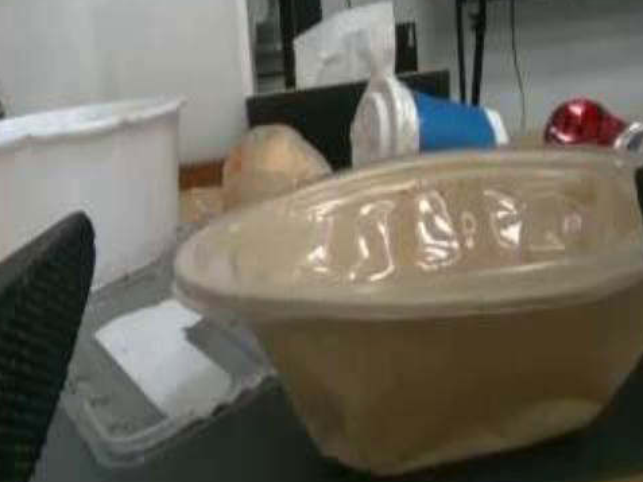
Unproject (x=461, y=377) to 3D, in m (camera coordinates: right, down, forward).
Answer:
(0.045, 0.032, 0.214)

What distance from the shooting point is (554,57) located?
3.00 meters

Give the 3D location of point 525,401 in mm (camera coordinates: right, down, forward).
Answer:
(69, 40, 226)

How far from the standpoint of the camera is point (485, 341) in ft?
0.68

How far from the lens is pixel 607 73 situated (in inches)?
119.88

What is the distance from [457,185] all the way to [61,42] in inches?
24.69

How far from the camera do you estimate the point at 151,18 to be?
763mm

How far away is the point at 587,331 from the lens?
0.21m

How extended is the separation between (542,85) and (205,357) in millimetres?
2955

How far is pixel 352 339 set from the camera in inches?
7.96

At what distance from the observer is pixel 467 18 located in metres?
2.67

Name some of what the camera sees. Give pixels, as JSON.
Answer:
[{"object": "lidded paper bowl", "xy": [427, 283]}]

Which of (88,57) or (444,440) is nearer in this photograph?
(444,440)

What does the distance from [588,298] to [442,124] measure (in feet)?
1.15

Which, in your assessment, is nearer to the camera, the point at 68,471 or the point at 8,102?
the point at 68,471

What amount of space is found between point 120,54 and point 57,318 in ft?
2.35

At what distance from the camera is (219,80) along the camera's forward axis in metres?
0.78

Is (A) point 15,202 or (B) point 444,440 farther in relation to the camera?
(A) point 15,202
